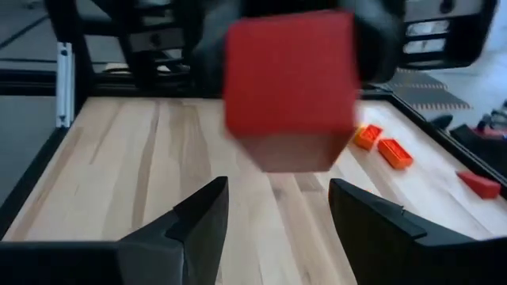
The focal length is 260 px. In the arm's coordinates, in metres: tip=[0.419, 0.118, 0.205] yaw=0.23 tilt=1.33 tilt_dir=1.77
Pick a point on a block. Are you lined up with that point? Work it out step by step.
Block: at (289, 79)
Where the gripper would land if lowered straight down: (283, 185)
Offset right in the picture ≈ -0.008 m, after correcting for the viewing angle (in raw pixels, the point is right of the landing spot)
Offset up in the picture ≈ -0.017 m, after correcting for the viewing angle (in raw pixels, the point is above the landing spot)
Picture right, in the arm's axes = (cos(yaw), sin(yaw)) = (cos(0.23), sin(0.23)) = (0.974, 0.228)
Picture up, in the arm's axes = (-sin(yaw), cos(yaw)) = (-0.228, 0.974)
Move = offset right × picture right + offset up × picture up = -0.008 × (0.974, 0.228) + (-0.017) × (-0.228, 0.974) = (-0.004, -0.018) m
New position = tip + move = (0.419, 0.118) + (-0.004, -0.018) = (0.415, 0.100) m
Length of the move = √((-0.004)² + (-0.018)²) = 0.018 m
Lined up (within 0.02 m)? 0.018 < 0.02, so yes
